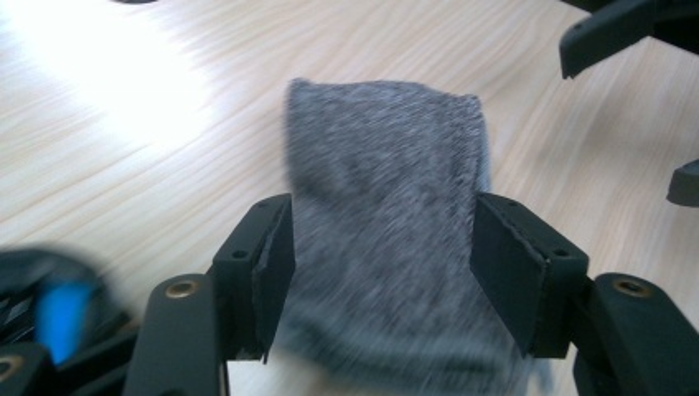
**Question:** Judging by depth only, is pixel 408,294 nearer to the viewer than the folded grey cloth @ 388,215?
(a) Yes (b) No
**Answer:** (a) Yes

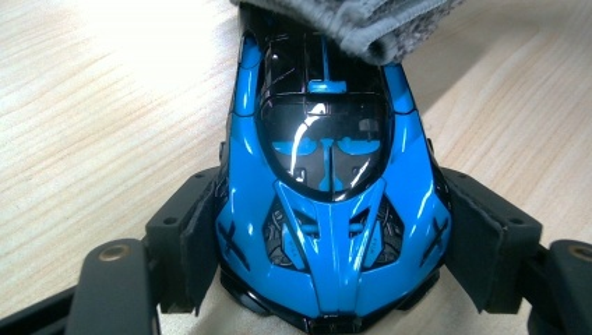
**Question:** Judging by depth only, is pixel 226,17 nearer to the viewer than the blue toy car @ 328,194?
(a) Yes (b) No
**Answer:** (b) No

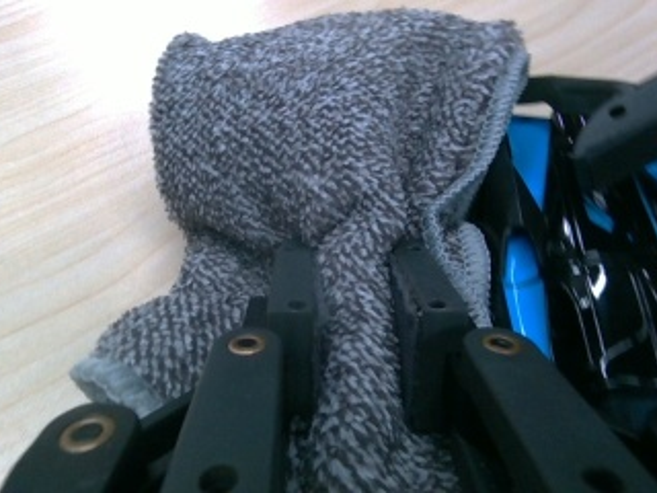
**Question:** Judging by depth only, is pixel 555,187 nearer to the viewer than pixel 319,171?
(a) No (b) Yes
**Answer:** (a) No

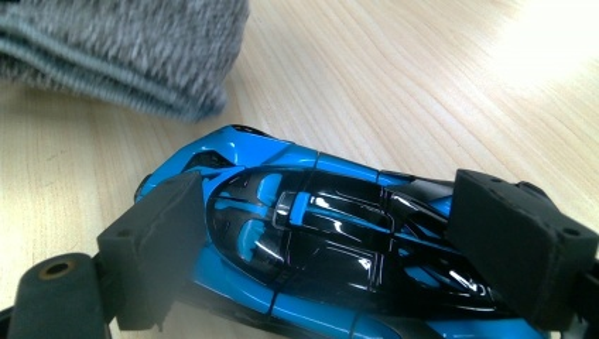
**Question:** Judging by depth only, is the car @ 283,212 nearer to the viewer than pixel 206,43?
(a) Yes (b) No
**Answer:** (a) Yes

